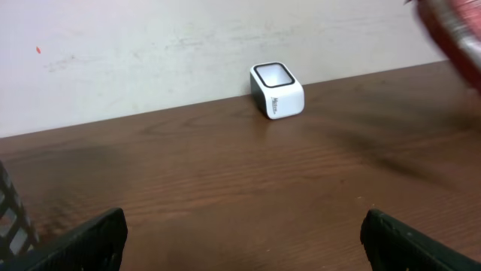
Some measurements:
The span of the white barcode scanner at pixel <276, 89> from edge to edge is 107 millimeters.
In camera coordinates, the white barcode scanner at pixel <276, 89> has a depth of 496 millimeters.
